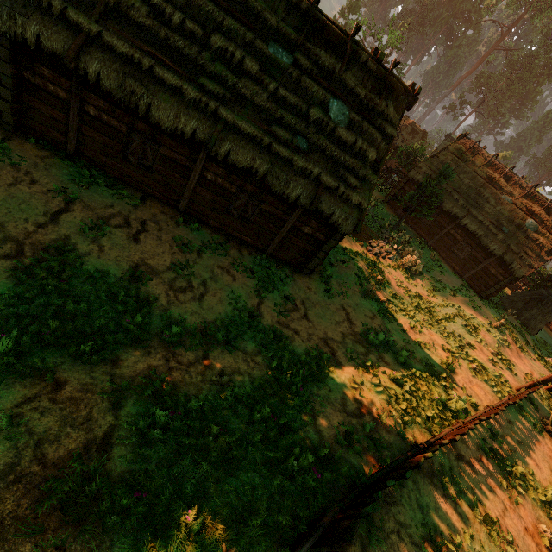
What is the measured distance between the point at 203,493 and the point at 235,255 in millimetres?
8068

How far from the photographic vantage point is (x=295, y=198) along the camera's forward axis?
33.2 ft

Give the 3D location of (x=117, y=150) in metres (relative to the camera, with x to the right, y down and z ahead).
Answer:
(-5.50, -4.36, 9.59)

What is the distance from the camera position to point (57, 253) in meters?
7.25

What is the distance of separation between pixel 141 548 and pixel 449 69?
9379 cm

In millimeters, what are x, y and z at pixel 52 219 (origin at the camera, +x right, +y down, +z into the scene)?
(-6335, -1599, 7812)

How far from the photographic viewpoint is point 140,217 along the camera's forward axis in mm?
9648

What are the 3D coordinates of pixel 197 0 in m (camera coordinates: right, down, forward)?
(-2.39, -8.35, 8.36)

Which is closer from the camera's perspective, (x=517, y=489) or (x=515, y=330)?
(x=517, y=489)

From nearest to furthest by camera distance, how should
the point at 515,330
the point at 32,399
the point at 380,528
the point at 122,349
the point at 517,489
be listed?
the point at 32,399, the point at 380,528, the point at 122,349, the point at 517,489, the point at 515,330

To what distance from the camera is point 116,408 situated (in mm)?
4891

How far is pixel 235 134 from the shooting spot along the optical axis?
29.9 feet

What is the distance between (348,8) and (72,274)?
61.7m

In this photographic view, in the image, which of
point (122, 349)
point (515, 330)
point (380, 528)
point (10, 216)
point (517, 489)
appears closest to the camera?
point (380, 528)

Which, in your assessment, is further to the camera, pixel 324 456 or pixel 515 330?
pixel 515 330

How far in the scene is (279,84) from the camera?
372 inches

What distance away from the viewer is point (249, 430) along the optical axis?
5562mm

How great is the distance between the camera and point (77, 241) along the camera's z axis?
307 inches

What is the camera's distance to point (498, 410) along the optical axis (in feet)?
27.1

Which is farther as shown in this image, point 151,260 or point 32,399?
point 151,260

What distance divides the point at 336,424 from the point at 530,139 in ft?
290

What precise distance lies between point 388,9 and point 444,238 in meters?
82.0

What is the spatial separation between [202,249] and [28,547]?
8294mm
